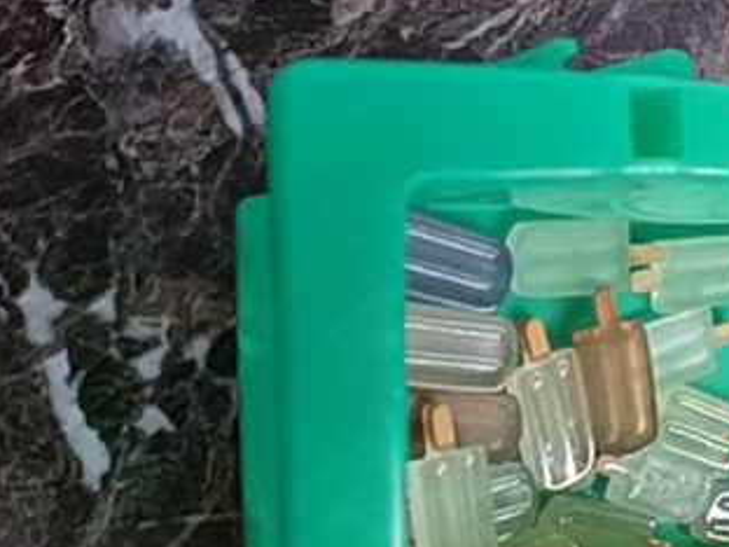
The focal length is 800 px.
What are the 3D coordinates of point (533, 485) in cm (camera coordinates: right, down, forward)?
(3.3, 4.1, 15.1)

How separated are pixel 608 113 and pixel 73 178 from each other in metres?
0.097

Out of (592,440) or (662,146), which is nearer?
(662,146)

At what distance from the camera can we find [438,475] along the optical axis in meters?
0.138

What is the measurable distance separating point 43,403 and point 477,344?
7.8 cm

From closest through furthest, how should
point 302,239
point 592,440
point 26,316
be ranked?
point 302,239 → point 26,316 → point 592,440

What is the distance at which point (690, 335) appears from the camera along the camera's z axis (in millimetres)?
161

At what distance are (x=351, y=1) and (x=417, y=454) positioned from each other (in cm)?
9.4

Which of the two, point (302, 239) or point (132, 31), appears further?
point (132, 31)

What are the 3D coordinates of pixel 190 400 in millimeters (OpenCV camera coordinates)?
(-32, 24, 147)

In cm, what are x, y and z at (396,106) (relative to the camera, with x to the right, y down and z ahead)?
(0.3, -1.3, 6.3)

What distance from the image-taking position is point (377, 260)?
0.063m

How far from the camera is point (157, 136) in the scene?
14.2 centimetres

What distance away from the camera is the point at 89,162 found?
0.134 m

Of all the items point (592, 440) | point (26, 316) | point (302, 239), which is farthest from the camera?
point (592, 440)

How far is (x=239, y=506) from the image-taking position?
0.153 meters

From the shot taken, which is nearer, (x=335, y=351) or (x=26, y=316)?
(x=335, y=351)

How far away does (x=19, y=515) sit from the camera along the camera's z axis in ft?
0.422

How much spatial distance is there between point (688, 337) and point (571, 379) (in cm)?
3.0

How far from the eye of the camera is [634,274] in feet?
0.507

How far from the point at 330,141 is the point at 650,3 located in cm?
20.4

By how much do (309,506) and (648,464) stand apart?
11.9cm

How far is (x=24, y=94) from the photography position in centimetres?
12.7
